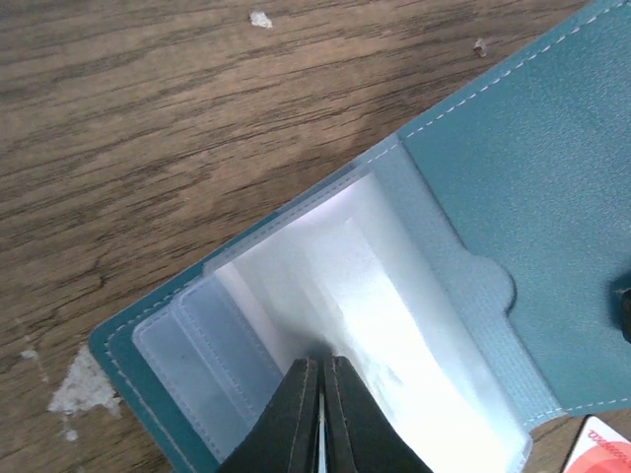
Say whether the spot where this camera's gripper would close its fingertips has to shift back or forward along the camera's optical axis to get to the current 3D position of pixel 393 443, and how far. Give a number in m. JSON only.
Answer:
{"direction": "back", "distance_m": 0.039}

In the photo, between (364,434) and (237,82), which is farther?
(237,82)

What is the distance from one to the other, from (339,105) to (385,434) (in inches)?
3.64

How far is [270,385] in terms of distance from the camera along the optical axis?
9.3 centimetres

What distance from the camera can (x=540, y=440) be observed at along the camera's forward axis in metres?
0.129

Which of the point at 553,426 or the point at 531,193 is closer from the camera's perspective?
the point at 531,193

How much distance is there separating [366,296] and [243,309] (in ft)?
0.102

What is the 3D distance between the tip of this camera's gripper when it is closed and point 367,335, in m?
0.016

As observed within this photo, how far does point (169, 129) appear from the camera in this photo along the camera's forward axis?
0.105 m

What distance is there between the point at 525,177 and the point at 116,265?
107mm

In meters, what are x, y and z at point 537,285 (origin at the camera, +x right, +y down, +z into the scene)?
(0.060, 0.012, 0.104)

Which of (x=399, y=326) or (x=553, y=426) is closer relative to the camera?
(x=399, y=326)

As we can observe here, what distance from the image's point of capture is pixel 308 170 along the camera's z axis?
0.114m

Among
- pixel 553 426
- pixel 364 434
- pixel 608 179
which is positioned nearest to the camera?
pixel 364 434

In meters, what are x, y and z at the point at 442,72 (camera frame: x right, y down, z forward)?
(0.041, -0.056, 0.128)

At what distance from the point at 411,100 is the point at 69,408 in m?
0.130

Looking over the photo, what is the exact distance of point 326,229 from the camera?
9.7cm

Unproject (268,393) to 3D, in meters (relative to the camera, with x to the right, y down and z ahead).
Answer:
(-0.012, 0.037, 0.093)

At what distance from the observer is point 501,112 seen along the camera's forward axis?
0.311 ft

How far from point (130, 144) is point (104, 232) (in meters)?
0.024

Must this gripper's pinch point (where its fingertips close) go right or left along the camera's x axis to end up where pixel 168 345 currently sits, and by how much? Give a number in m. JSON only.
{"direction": "left", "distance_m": 0.037}

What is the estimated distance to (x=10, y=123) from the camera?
95mm

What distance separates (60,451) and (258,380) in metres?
0.052

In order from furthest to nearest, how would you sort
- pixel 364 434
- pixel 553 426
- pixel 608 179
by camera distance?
pixel 553 426, pixel 608 179, pixel 364 434

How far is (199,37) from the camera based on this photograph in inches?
4.27

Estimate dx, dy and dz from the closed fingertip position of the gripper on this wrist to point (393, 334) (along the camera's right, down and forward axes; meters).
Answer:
(0.019, -0.010, 0.007)

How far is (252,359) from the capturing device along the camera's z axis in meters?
0.093
